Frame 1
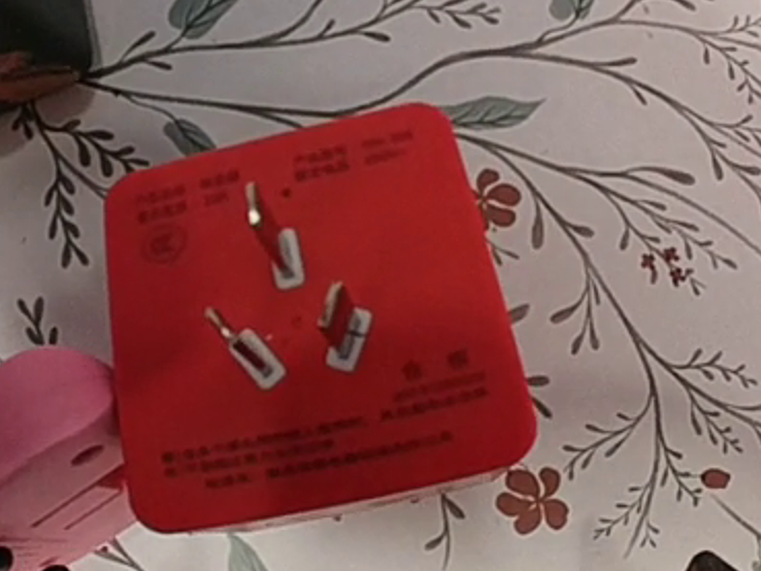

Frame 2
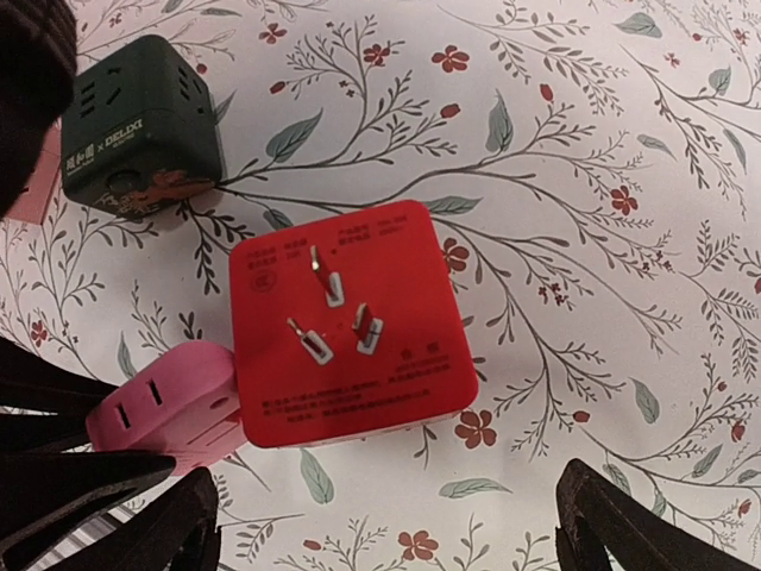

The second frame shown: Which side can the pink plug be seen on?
left
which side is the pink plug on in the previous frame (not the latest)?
left
